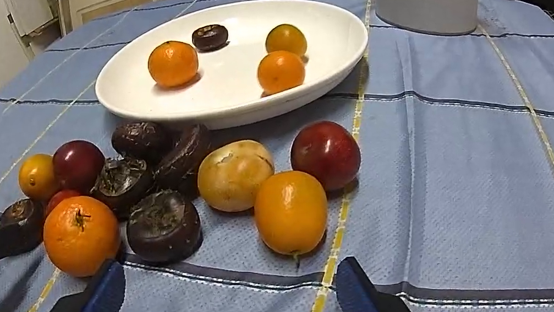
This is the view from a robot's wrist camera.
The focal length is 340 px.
In the camera's frame, moving the mandarin seen at (81, 236) to where the orange kumquat seen at (290, 211) is takes 10.4 cm to the right, 1.5 cm up and 1.1 cm back.
If the robot picked up the white oval plate seen at (130, 96), it would carry it to the orange kumquat by moving it to the right in the frame.
toward the mandarin, the camera-relative depth direction for the white oval plate seen at (130, 96): closer
